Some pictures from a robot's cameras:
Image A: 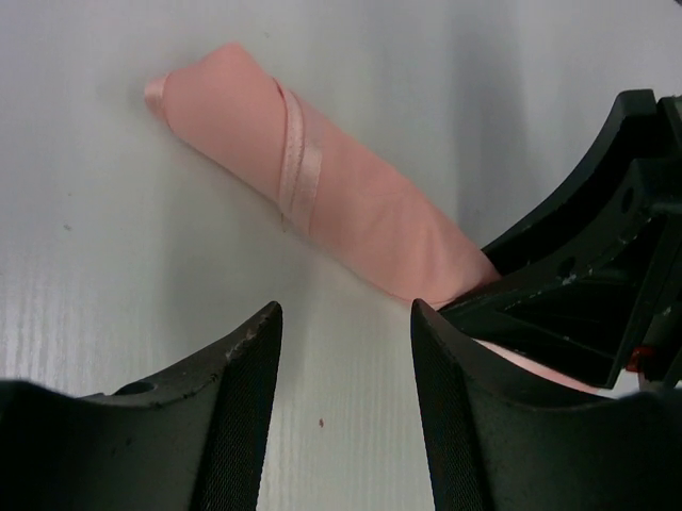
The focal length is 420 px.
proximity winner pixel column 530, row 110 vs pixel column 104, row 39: pixel column 104, row 39
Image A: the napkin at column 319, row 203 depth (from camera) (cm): 17.7
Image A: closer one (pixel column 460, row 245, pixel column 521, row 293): pixel column 521, row 293
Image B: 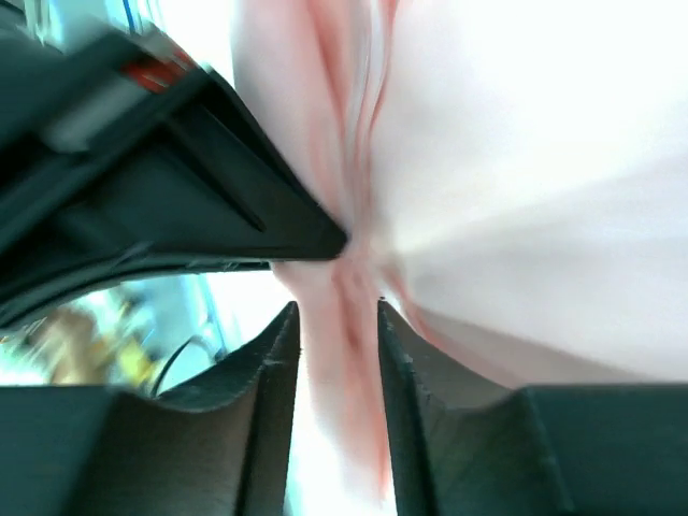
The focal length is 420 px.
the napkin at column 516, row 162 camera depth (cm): 10.5
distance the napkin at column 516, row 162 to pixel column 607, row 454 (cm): 8.7
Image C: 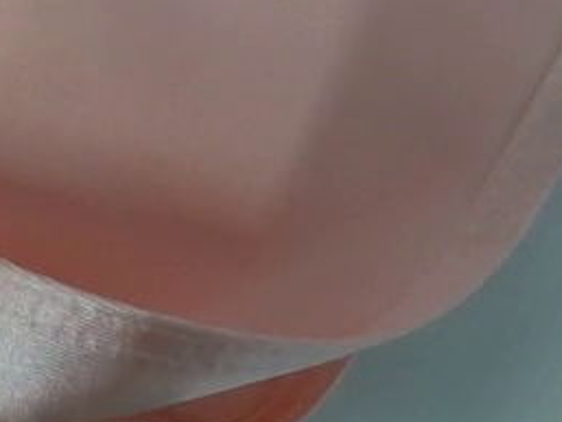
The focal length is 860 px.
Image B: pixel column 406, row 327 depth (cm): 12.3
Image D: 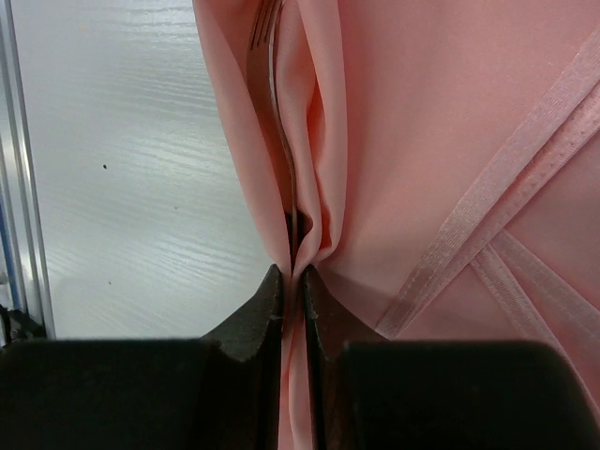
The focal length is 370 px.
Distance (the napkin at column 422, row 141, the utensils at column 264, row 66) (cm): 6.1
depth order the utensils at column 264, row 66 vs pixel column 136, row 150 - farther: pixel column 136, row 150
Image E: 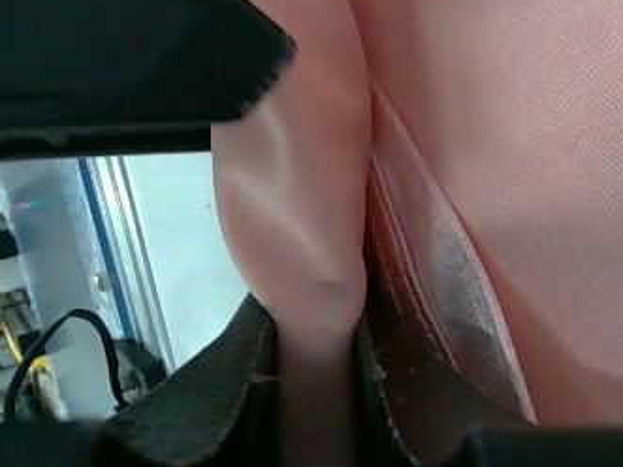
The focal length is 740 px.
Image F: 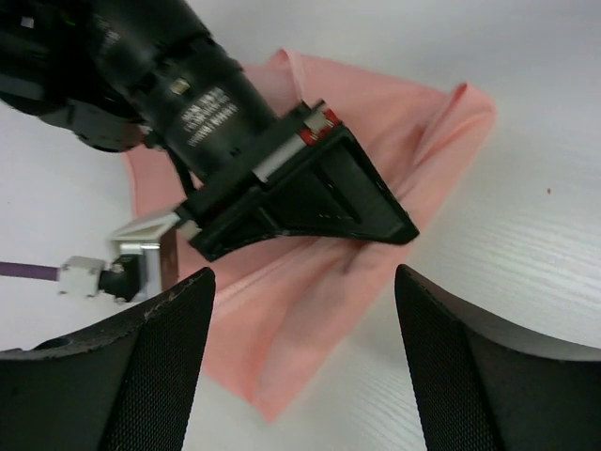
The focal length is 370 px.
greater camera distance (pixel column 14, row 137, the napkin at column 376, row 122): pixel column 14, row 137
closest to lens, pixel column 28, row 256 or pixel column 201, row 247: pixel column 201, row 247
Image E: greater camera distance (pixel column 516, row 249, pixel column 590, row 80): pixel column 516, row 249
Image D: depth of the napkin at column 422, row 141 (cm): 11.8
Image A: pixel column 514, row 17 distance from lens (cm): 28.0
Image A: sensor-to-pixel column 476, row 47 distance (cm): 26.2
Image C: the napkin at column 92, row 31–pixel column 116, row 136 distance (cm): 1.6
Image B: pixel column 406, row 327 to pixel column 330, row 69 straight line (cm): 9.7
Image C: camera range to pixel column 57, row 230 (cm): 13.2
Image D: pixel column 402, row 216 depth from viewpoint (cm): 12.5
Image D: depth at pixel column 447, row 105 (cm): 11.2
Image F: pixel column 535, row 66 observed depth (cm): 23.0
